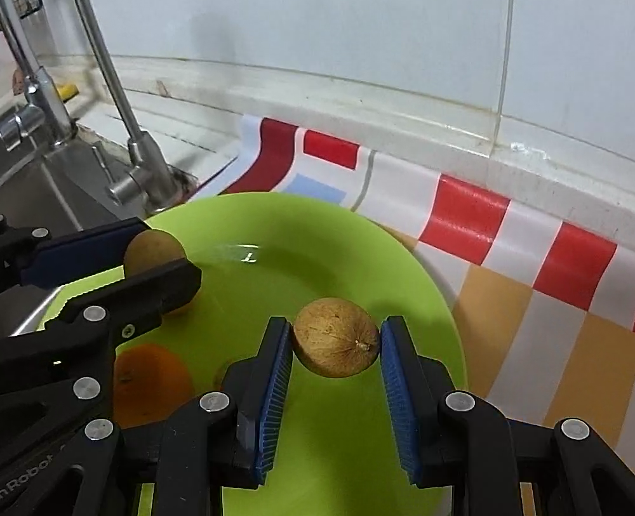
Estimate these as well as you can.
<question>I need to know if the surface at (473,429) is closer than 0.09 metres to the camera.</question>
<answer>yes</answer>
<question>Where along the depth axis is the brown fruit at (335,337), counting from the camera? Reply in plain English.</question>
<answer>0.113 metres or so.</answer>
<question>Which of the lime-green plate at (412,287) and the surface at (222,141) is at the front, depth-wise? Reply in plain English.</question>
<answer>The lime-green plate at (412,287) is closest.</answer>
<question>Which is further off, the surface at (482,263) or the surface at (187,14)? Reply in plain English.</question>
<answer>The surface at (187,14) sits farther back.</answer>
